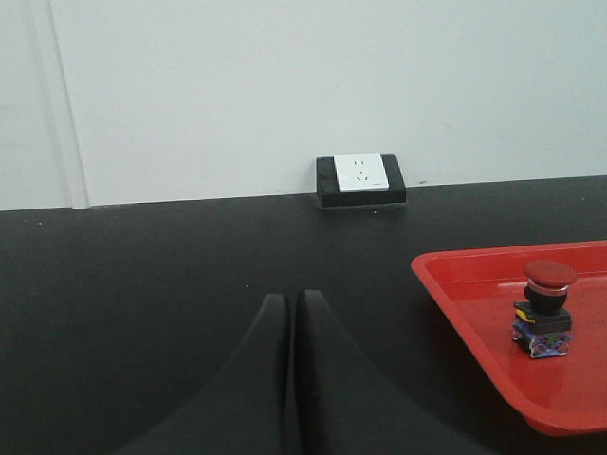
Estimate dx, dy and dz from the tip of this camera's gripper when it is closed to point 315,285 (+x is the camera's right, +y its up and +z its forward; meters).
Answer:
(0.026, -0.062, 0.423)

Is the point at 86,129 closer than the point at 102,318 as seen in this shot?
No

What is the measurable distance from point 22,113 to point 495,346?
0.81 meters

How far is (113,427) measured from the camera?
354 mm

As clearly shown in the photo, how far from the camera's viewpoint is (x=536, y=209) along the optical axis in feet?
2.46

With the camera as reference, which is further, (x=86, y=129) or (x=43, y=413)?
(x=86, y=129)

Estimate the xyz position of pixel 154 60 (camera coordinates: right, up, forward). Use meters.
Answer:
(-0.235, 0.249, 0.796)

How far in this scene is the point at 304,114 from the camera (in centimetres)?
84.1

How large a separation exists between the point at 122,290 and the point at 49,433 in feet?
0.72

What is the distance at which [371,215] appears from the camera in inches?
29.90

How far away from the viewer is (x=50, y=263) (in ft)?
2.09

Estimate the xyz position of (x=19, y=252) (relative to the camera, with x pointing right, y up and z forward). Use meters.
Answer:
(-0.397, -0.067, 0.683)

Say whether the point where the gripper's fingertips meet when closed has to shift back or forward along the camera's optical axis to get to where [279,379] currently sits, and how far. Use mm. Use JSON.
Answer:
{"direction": "back", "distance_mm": 41}

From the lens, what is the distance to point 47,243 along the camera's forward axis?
71.1 centimetres

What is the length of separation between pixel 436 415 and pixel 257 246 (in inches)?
14.38

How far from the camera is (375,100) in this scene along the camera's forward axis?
0.84 meters

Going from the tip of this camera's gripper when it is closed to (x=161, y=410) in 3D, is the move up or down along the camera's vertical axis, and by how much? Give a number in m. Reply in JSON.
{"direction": "down", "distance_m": 0.130}

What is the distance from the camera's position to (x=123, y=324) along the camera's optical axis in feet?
1.60

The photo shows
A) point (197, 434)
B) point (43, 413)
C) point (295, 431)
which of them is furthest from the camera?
point (43, 413)

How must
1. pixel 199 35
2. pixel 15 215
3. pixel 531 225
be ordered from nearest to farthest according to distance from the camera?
pixel 531 225
pixel 199 35
pixel 15 215

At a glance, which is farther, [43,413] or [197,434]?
[43,413]

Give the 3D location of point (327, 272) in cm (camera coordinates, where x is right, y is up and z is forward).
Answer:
(4.3, -8.1, 57.4)

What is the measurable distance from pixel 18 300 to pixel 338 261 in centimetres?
38.3

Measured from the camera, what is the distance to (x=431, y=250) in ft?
2.04

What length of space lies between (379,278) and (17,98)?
680mm

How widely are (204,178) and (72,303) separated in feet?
1.26

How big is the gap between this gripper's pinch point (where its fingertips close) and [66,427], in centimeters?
32.1
